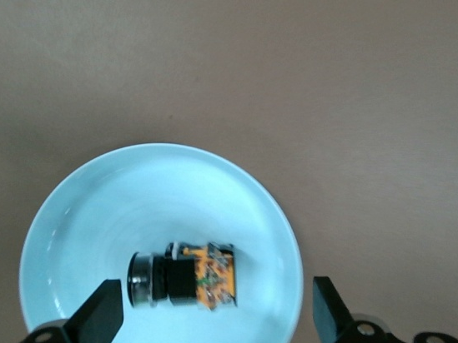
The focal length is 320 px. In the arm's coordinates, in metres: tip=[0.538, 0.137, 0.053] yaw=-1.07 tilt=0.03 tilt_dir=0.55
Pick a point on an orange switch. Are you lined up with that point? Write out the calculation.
Orange switch: pixel (184, 275)
Where the gripper would land: (223, 255)
Error right in the picture ~ -0.025 m
Error up in the picture ~ -0.010 m
Picture right, in the arm's axes = (cos(yaw), sin(yaw)) = (cos(-1.07), sin(-1.07)) = (0.480, -0.877)
Picture up, in the arm's axes = (-sin(yaw), cos(yaw)) = (0.877, 0.480)
Move = error right * picture right + error up * picture up = -0.025 * (0.480, -0.877) + (-0.010) * (0.877, 0.480) = (-0.021, 0.017) m
Target = tip + move = (0.538, 0.137) + (-0.021, 0.017) = (0.517, 0.154) m
Length of the move = sqrt((-0.021)**2 + 0.017**2) = 0.027 m
Lined up (within 0.02 m)? 0.027 >= 0.02, so no
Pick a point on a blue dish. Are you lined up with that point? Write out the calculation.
Blue dish: pixel (62, 211)
Where the gripper would land: (223, 255)
Error right in the picture ~ -0.112 m
Error up in the picture ~ 0.028 m
Picture right, in the arm's axes = (cos(yaw), sin(yaw)) = (cos(-1.07), sin(-1.07)) = (0.480, -0.877)
Picture up, in the arm's axes = (-sin(yaw), cos(yaw)) = (0.877, 0.480)
Move = error right * picture right + error up * picture up = -0.112 * (0.480, -0.877) + 0.028 * (0.877, 0.480) = (-0.029, 0.112) m
Target = tip + move = (0.538, 0.137) + (-0.029, 0.112) = (0.509, 0.249) m
Length of the move = sqrt((-0.029)**2 + 0.112**2) = 0.116 m
Lined up (within 0.02 m)? 0.116 >= 0.02, so no
